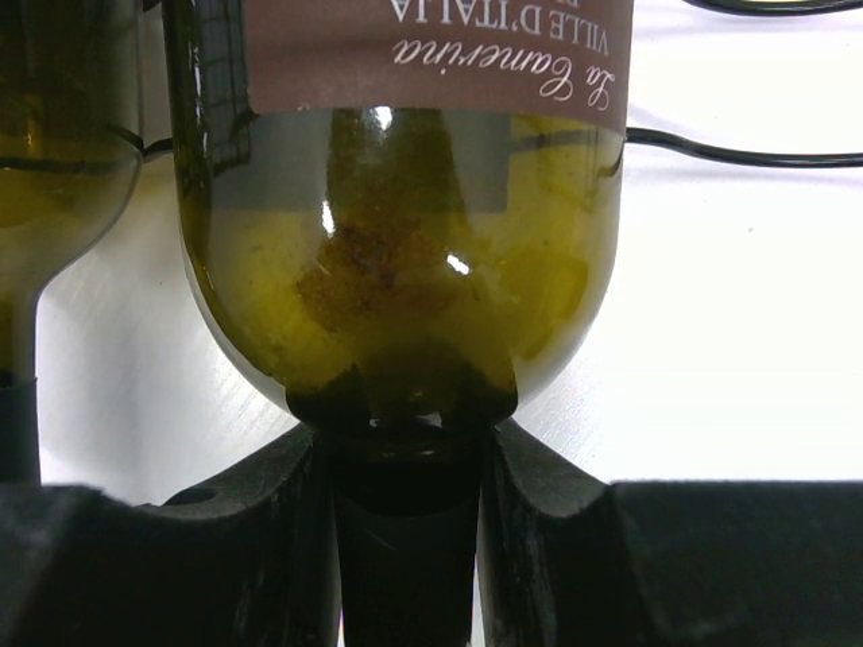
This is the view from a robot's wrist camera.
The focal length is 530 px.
If the gripper's lateral error is its position minus the bottle @ column 70, row 93's, with leftward positive in the camera view, is that error positive or negative?
Answer: negative
Would shoving the bottle @ column 70, row 93 leftward bring it closer to the middle of the picture?
Answer: no
